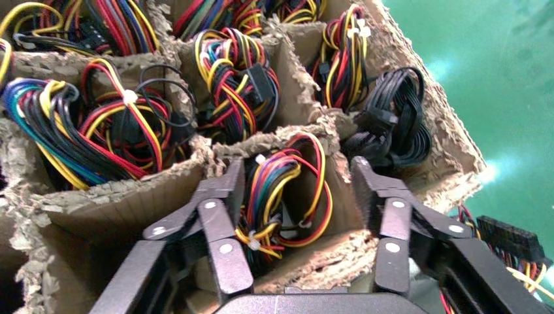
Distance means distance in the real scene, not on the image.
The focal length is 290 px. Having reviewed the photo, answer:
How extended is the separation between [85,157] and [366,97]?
7.55 inches

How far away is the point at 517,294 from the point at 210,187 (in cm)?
10.9

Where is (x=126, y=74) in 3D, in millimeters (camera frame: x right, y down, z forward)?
(-96, -54, 178)

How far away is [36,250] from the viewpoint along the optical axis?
0.127 metres

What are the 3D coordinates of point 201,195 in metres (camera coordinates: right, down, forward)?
(-0.033, 0.015, 0.121)

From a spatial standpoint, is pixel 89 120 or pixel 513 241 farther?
pixel 513 241

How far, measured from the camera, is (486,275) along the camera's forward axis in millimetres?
78

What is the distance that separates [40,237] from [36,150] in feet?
0.162

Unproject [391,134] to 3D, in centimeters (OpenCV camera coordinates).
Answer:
(7.2, -1.7, 18.2)

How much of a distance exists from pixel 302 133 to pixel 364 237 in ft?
0.262

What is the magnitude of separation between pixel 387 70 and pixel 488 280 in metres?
0.223

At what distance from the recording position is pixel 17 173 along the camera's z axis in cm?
13.6

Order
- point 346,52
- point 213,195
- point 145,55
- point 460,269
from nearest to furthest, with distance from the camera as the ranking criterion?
point 460,269 → point 213,195 → point 145,55 → point 346,52

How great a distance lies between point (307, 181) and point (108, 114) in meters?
0.140

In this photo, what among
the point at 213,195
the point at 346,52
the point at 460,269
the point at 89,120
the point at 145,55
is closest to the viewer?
the point at 460,269

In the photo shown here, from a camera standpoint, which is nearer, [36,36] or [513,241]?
[36,36]

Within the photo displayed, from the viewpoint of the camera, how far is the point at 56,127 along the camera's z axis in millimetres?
125

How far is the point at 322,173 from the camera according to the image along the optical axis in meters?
0.193

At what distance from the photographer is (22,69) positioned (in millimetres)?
151

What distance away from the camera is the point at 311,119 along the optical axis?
21.4 cm

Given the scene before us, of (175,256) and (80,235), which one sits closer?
(175,256)

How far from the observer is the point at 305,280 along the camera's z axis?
151 millimetres

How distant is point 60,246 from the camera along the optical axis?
144 mm
